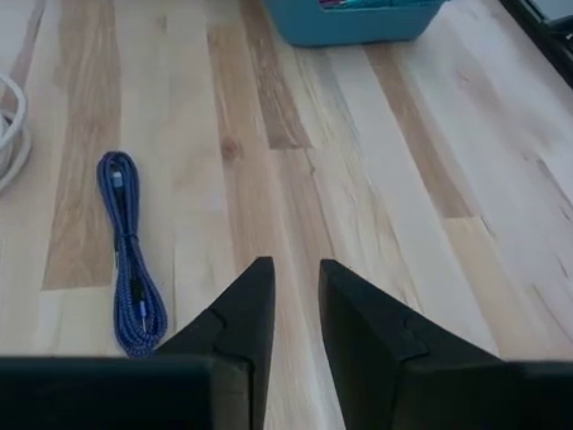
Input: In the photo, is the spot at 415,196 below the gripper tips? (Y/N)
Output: N.
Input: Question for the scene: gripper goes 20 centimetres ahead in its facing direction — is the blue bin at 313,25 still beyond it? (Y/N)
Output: Y.
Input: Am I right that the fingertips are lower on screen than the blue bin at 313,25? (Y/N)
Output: Y.
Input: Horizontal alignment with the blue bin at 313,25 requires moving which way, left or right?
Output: Right.
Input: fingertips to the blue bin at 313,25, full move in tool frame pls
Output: 4.4 centimetres right, 8.2 centimetres up and 36.5 centimetres forward.
